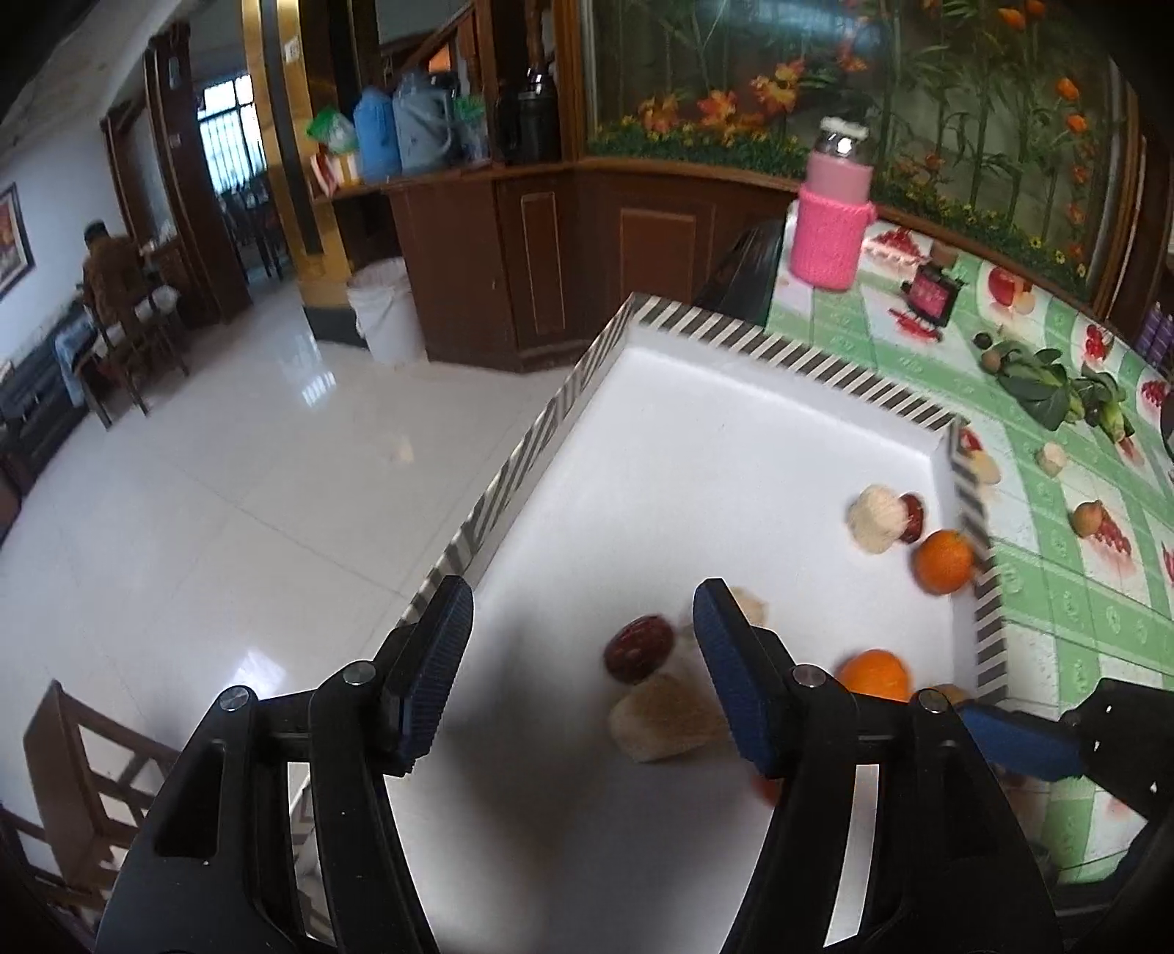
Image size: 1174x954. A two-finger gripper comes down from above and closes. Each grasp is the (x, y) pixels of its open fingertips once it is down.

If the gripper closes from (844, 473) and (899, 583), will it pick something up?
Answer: Yes

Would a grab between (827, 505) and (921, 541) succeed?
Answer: No

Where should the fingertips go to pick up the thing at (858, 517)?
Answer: [[829, 522], [930, 514]]

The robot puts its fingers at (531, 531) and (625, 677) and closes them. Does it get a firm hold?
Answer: No

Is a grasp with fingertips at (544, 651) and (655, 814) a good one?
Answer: No

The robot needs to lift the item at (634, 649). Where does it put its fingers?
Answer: [[572, 724], [712, 666]]

